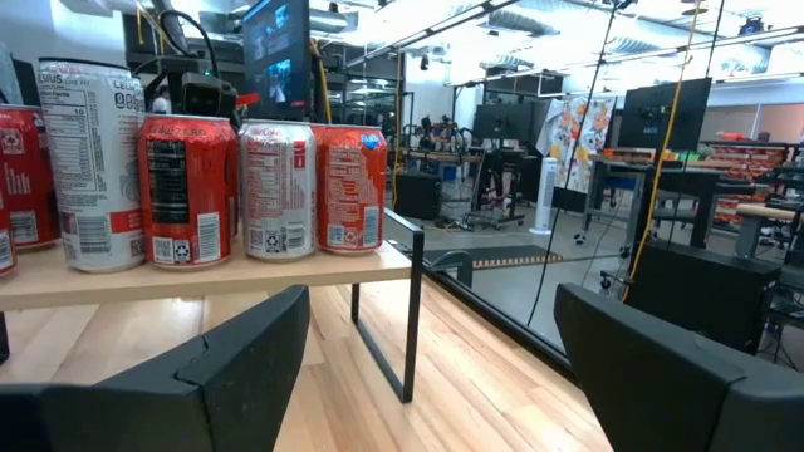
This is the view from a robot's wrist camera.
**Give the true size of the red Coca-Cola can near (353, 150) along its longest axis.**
119 mm

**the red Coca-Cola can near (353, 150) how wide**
61 mm

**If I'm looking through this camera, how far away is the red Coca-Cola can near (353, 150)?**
365 mm

